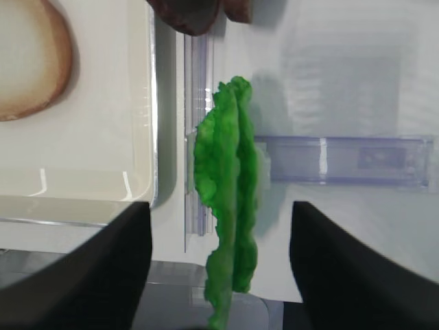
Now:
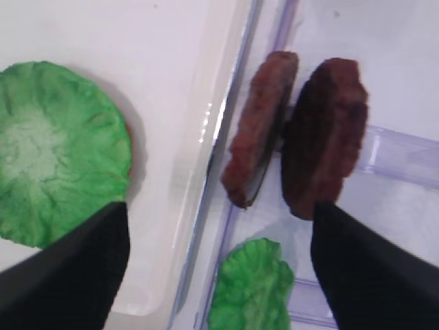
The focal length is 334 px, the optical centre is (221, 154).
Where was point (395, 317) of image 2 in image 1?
on the gripper
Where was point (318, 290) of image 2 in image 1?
[315, 146]
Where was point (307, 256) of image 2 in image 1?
[295, 109]
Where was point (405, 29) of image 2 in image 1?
out of view
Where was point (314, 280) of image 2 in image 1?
[308, 136]
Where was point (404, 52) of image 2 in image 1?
out of view
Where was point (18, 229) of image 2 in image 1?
out of view
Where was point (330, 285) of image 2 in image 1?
on the gripper
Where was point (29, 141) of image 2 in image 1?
out of view
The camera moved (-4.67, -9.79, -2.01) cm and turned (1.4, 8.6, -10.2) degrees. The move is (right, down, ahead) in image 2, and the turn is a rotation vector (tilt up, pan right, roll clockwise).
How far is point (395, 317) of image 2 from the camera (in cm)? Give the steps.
In image 1: it moves with the camera, so can't triangulate
Depth ≈ 7.0 cm
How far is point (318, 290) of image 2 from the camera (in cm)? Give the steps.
In image 1: (315, 146)
Lens distortion: small
Without the rotation = (315, 146) rotated by (-1.4, -8.6, 10.2) degrees = (262, 166)
Disparity in y = 166 - 290 = -124 px
Pixels from centre = 166 - 154 = 12 px
Depth = (focal length · move down - pixels from centre · move ahead) / disparity = (334 · (-9.79) - 12 · (-2.01)) / (-124) = (-3269.86 - (-24.12)) / (-124) = -3245.74 / (-124) = 26.2 cm
